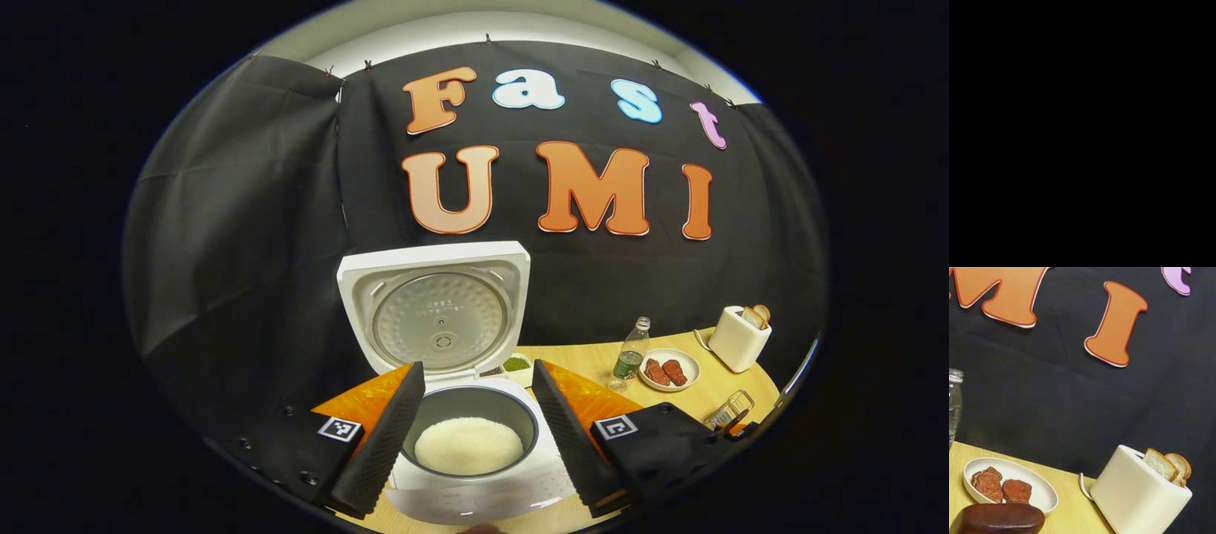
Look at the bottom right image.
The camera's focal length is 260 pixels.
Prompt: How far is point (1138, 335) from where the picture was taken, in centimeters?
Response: 85 centimeters.

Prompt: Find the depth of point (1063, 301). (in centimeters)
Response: 73 centimeters.

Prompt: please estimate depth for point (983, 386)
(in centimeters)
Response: 69 centimeters.

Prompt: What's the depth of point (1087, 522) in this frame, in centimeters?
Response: 49 centimeters.

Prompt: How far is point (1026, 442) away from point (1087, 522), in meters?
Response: 0.36 meters.

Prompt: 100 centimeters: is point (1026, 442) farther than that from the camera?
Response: No.

